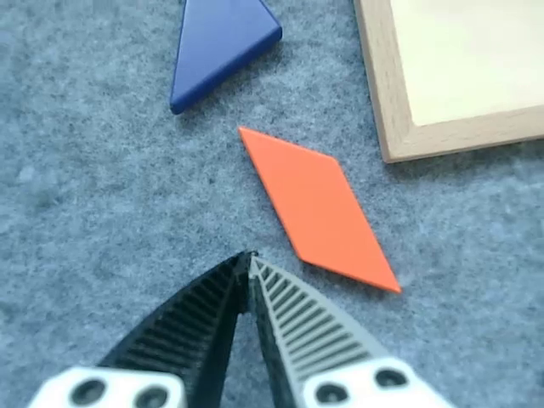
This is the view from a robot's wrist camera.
**Question:** How far back from the lens is the point at x=440, y=120?
**Answer:** About 5.1 inches

**Question:** What depth does the camera see the orange parallelogram at x=319, y=209 at?
**Answer:** About 4.8 inches

**Question:** is the point at x=368, y=242 behind the point at x=207, y=346 depth-wise
**Answer:** Yes

**Question:** How far away from the viewer does the point at x=101, y=39 sit?
**Answer:** About 5.4 inches

**Question:** Measure the point at x=101, y=39 to the orange parallelogram at x=319, y=209, straight line.
**Answer:** About 3.8 inches

**Question:** I'd like the distance from the camera to the point at x=21, y=390.
**Answer:** About 5.3 inches

